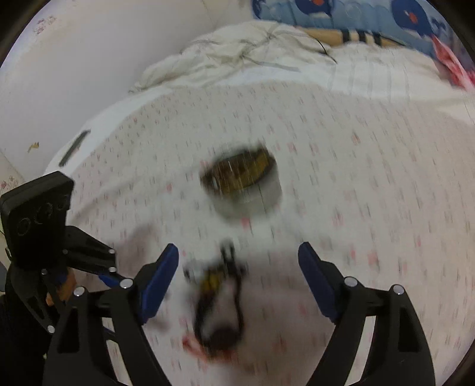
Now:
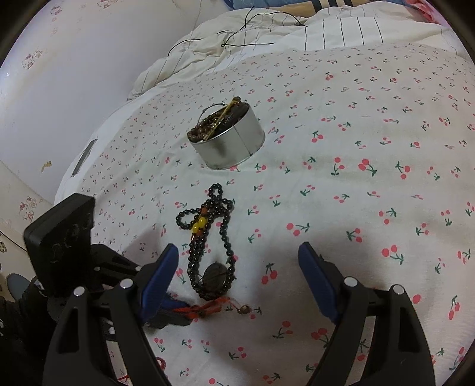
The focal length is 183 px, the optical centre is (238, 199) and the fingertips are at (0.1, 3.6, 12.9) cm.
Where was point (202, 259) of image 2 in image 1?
[209, 317]
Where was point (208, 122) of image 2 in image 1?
[227, 169]
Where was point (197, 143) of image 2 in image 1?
[209, 187]
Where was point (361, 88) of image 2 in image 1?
[385, 164]
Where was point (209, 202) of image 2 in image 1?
[221, 267]
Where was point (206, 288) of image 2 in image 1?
[214, 346]
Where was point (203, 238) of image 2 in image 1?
[212, 298]
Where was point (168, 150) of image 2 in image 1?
[170, 174]
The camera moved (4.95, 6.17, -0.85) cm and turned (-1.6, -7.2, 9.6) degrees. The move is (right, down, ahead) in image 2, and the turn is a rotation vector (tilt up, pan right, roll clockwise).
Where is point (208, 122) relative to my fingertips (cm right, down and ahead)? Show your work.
In image 1: (227, 169)
Lens distortion: too large to triangulate
Depth by eye ~ 24.5 cm
Right of the camera ~ -4.3 cm
Down from the camera ~ -11.0 cm
Offset = (right, down, depth) - fingertips = (-4.3, -11.0, 24.5) - (0.1, 3.6, 12.9) = (-4.4, -14.6, 11.6) cm
Between the fingers? no
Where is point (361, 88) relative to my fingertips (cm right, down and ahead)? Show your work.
In image 1: (385, 164)
Lens distortion: noticeable, but triangulation still works here
Without the rotation = (385, 164) rotated by (1.6, 7.2, -9.6) degrees = (419, 125)
Shift in x = 419 - 361 = 58 px
Pixels from centre = 419 - 238 = 181 px
Depth = (focal length * move right - pixels from centre * move ahead) / shift = (183 * 4.95 - 181 * (-0.85)) / 58 = (905.85 - (-153.85)) / 58 = 1059.7 / 58 = 18.3 cm
Right of the camera ~ 18.0 cm
Down from the camera ~ -16.1 cm
Offset = (right, down, depth) - fingertips = (18.0, -16.1, 18.3) - (0.1, 3.6, 12.9) = (17.9, -19.7, 5.4) cm
Between the fingers? no
